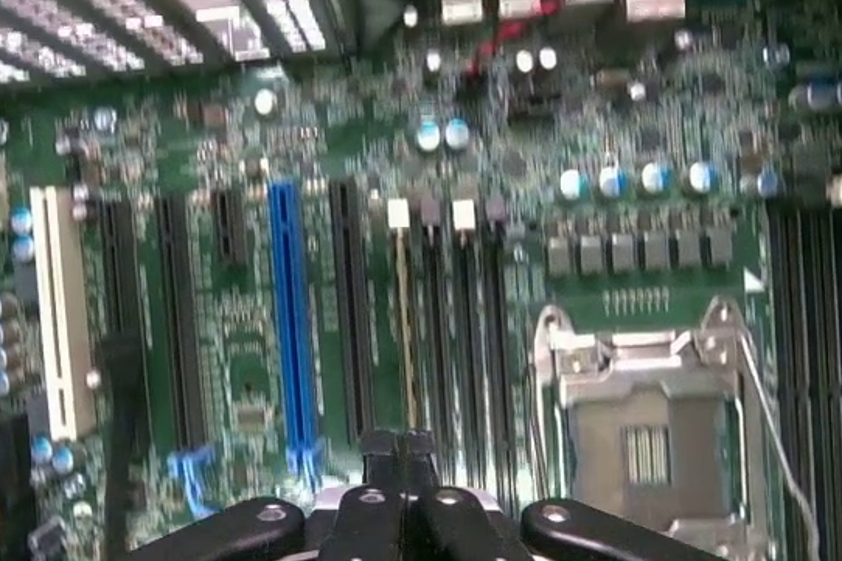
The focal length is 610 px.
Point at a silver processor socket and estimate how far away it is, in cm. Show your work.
Pixel: (650, 434)
Edges: (535, 443), (763, 433)
Apparent size = √((763 − 535)² + (443 − 433)²) = 228 px
Physical size ≈ 7.5 cm
Distance = focal length × physical size ÷ apparent size = 610 × 7.5 ÷ 228 = 20.1 cm
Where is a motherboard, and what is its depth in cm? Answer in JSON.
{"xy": [502, 252], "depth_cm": 20.5}
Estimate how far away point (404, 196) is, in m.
0.211
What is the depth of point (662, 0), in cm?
17.5
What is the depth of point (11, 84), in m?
0.212
